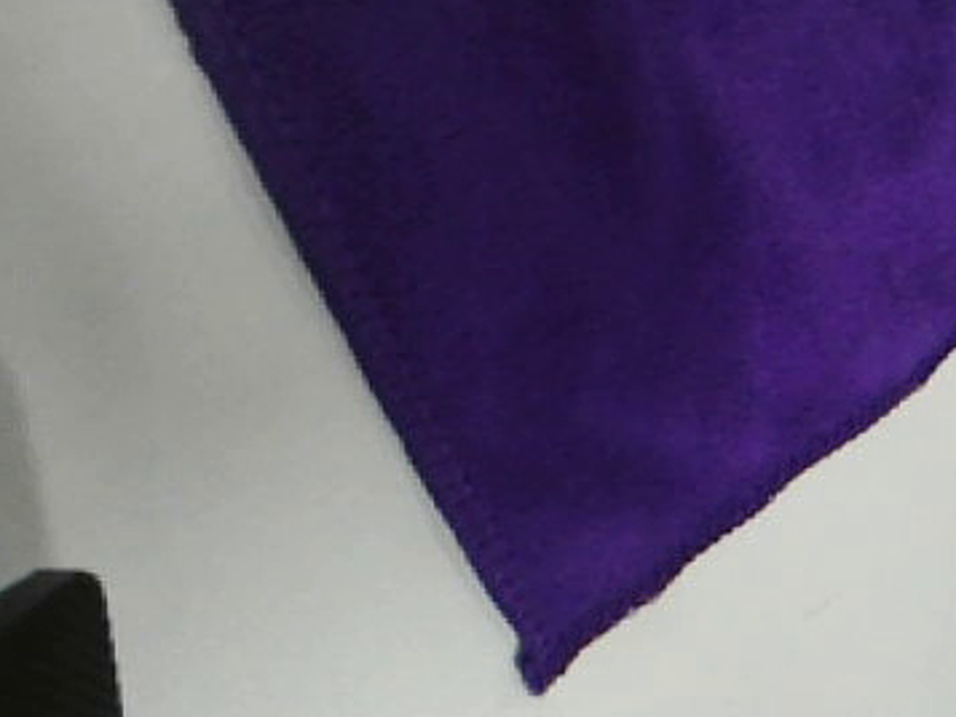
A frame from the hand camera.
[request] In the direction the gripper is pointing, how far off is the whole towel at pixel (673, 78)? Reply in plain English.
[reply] The approach-axis offset between the TCP and the whole towel at pixel (673, 78) is 7.6 cm.
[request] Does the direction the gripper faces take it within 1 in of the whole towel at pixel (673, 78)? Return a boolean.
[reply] false
